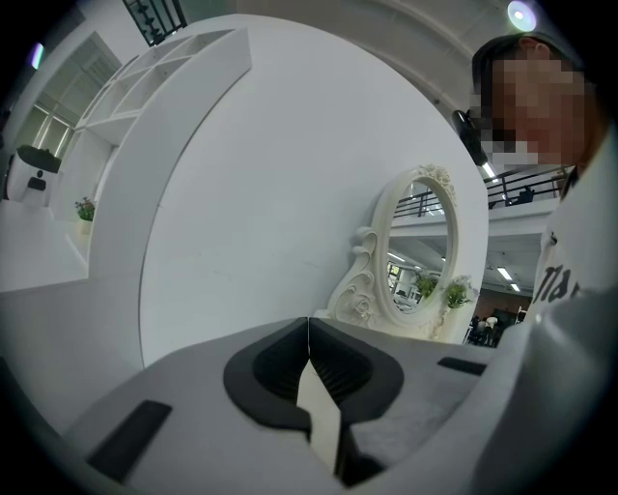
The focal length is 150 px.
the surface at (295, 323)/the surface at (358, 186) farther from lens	the surface at (358, 186)
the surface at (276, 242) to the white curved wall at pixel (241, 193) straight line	21.0 centimeters
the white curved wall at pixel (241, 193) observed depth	46.7 centimeters
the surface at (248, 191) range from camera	46.9 centimeters
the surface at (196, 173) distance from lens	44.6 centimeters
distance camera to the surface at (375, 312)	44.8 centimeters
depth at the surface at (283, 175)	48.0 centimeters
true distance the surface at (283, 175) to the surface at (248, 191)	13.4 centimeters
